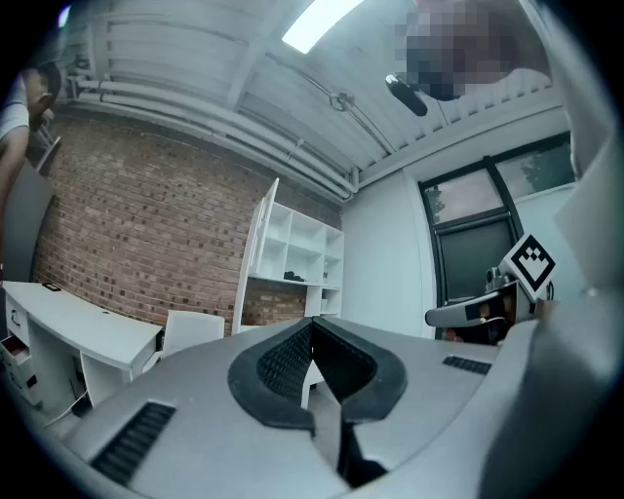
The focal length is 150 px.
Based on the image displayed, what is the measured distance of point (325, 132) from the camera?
1.516 metres

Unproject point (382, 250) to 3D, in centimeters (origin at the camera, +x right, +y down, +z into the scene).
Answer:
(83.4, 4.4, 161.7)

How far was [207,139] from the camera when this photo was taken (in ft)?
3.960

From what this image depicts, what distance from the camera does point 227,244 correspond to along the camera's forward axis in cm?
123.3

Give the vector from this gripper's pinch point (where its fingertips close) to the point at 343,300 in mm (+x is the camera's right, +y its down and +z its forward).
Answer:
(421, 651, 1738)

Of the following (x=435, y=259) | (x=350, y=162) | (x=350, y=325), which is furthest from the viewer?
(x=350, y=162)

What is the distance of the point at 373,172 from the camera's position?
1852 millimetres

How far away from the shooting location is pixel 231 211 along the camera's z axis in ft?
4.268

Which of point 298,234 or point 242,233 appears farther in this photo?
point 298,234

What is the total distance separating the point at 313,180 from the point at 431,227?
1559mm

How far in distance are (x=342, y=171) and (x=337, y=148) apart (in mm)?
407

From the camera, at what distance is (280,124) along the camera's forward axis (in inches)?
56.34

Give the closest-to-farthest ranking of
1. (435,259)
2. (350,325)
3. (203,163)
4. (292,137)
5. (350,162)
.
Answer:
1. (350,325)
2. (203,163)
3. (435,259)
4. (292,137)
5. (350,162)

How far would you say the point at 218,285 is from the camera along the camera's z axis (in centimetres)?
112.2

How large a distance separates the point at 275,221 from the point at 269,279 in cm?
63.4

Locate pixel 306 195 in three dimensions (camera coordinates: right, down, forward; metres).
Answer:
(-0.060, -0.714, 1.963)

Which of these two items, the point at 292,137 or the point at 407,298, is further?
the point at 292,137

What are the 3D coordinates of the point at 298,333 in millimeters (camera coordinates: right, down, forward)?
(-8, 55, 85)

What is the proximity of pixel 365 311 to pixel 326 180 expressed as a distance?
5.462 ft

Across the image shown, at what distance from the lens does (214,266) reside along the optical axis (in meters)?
1.129

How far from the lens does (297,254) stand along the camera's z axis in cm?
158.2

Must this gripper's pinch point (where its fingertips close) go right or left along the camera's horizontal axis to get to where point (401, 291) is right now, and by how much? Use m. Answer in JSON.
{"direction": "right", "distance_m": 0.909}

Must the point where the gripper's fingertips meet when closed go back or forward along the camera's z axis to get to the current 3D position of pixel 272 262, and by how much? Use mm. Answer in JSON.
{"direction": "forward", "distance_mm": 1266}

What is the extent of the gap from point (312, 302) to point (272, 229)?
844mm

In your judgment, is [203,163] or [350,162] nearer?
[203,163]

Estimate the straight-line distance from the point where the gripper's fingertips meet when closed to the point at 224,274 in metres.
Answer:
1.317

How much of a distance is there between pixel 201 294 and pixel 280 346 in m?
1.339
